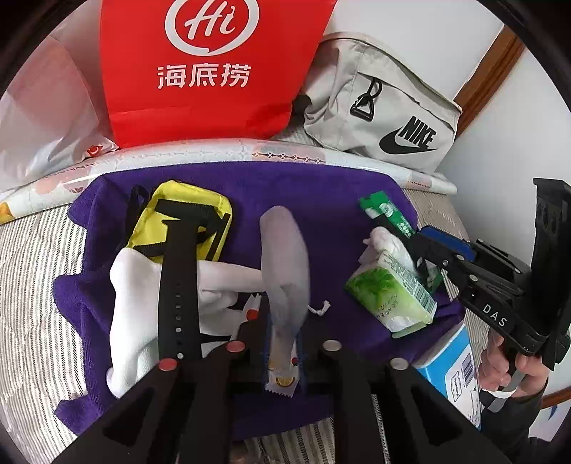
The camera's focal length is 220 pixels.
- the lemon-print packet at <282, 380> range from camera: 0.135 m.
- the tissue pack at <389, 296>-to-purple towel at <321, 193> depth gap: 0.067 m.
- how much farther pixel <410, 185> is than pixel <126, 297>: 0.219 m.
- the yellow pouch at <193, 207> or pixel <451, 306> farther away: Pixel <451, 306>.
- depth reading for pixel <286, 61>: 0.167 m.
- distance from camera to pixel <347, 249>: 0.218 m.
